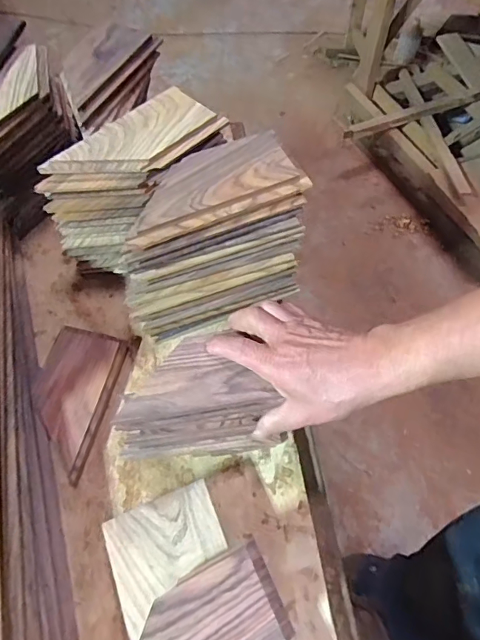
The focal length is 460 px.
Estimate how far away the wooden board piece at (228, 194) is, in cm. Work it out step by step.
Edge pixels: (127, 242), (307, 177)
Real span ≈ 19.9 cm
Span in the image = √((307 − 127)² + (242 − 177)²) = 191 px
Distance from the camera = focal length × real span / span in the image = 460 × 19.9 / 191 = 47.9 cm
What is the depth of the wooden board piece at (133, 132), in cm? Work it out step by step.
Edge pixels: (46, 175), (187, 95)
Real span ≈ 17.9 cm
Span in the image = √((187 − 46)² + (175 − 95)²) = 162 px
Distance from the camera = focal length × real span / span in the image = 460 × 17.9 / 162 = 50.8 cm
